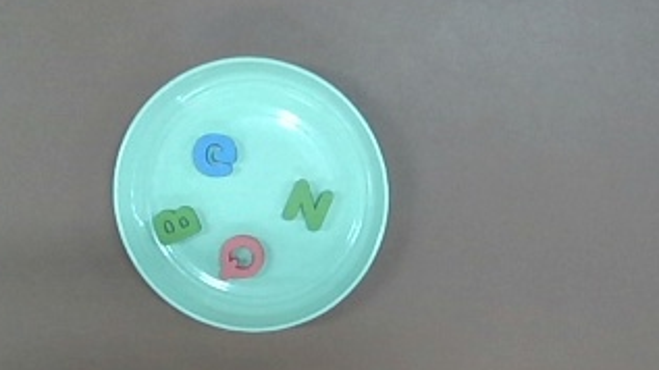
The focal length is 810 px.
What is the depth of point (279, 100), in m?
0.588
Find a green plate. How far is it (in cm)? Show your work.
Location: (250, 173)
Opposite edges: (189, 71), (312, 316)
Size in pixels = sqrt((312 - 189)^2 + (316 - 71)^2) = 274 px
Real size ≈ 19.8 cm
Depth = focal length * real size / size in pixels = 810 * 19.8 / 274 = 58.5 cm
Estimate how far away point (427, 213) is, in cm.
61.1
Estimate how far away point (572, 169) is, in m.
0.606
